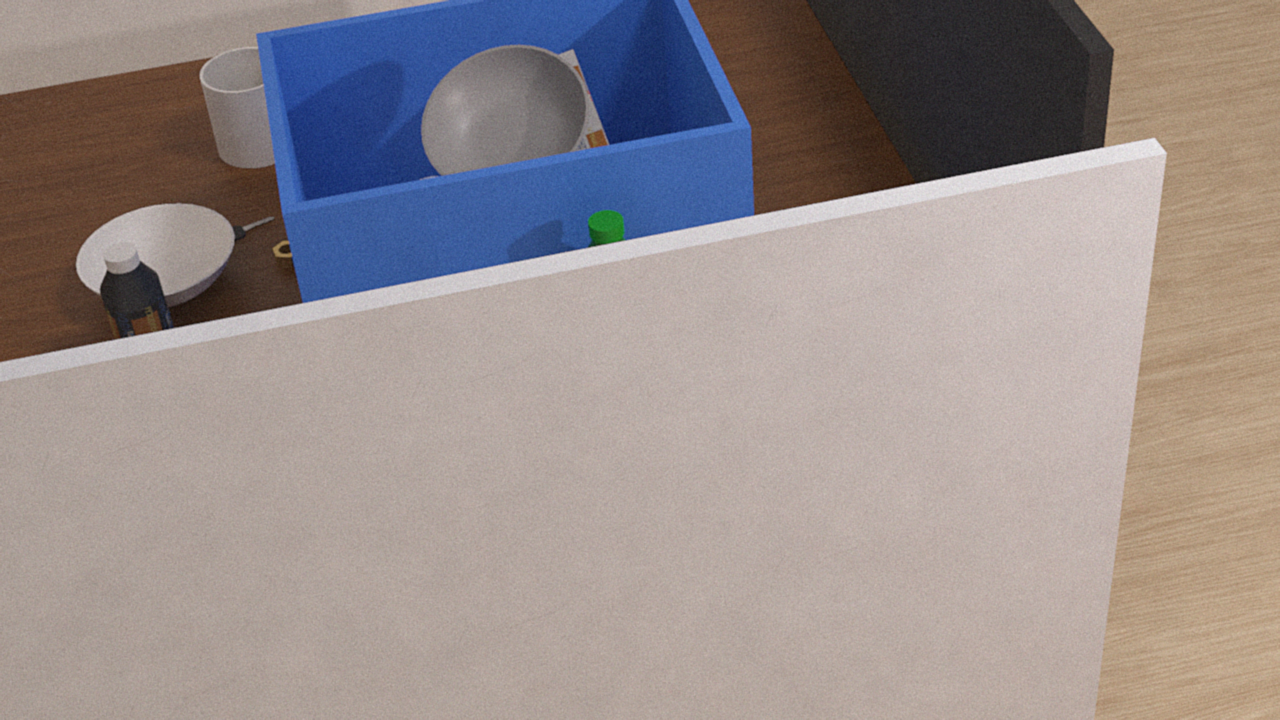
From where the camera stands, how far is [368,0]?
2.330 metres

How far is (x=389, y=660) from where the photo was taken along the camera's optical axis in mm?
1530

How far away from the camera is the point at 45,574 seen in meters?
1.394

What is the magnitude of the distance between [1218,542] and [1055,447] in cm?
102.8

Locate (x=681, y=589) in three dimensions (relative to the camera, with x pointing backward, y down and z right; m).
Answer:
(-1.555, 0.182, 0.033)

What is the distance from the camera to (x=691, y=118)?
1873 mm

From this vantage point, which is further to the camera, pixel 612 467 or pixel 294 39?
pixel 294 39

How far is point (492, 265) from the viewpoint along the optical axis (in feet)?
5.581

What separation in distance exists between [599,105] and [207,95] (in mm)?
412

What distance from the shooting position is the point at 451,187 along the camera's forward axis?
164.1 centimetres

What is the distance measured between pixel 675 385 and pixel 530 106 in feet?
1.501

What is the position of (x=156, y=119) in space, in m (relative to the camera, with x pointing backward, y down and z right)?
(-2.153, -0.264, -0.530)

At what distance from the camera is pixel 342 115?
1.908 meters

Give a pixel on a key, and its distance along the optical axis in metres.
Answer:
[243, 230], 1.978 metres

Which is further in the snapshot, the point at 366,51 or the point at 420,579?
the point at 366,51

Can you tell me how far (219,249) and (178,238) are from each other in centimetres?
5.6

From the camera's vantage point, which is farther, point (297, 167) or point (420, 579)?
point (297, 167)

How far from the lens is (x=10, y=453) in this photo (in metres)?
1.320
